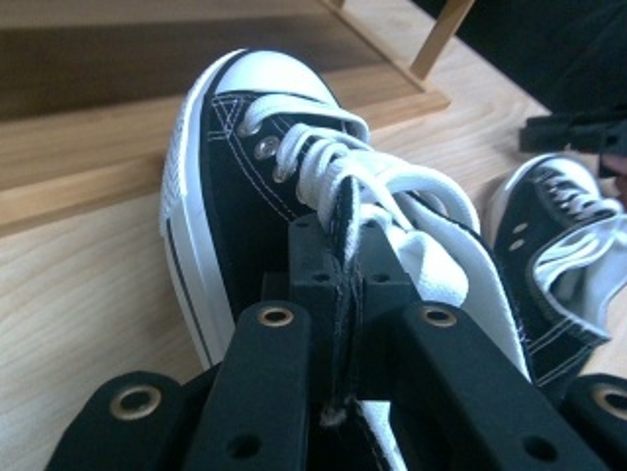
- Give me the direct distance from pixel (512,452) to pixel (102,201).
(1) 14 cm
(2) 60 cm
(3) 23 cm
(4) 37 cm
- 3
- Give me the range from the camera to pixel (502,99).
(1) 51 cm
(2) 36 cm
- 1
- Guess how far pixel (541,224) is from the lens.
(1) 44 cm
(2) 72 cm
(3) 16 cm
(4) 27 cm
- 4
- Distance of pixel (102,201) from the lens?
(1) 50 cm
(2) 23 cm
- 2
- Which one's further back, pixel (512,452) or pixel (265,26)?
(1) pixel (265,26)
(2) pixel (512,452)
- 1
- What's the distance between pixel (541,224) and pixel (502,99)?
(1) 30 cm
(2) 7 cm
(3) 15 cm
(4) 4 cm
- 1
